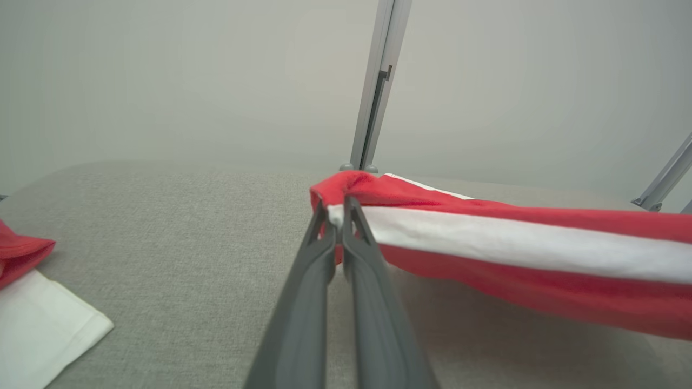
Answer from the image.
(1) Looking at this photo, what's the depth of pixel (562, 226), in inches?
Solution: 4.0 in
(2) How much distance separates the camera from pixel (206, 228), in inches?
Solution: 10.7 in
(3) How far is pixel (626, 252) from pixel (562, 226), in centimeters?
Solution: 2.6 cm
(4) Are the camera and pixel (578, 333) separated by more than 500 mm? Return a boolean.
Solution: False
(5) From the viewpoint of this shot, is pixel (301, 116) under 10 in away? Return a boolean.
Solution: False
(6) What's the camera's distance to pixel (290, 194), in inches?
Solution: 13.7 in
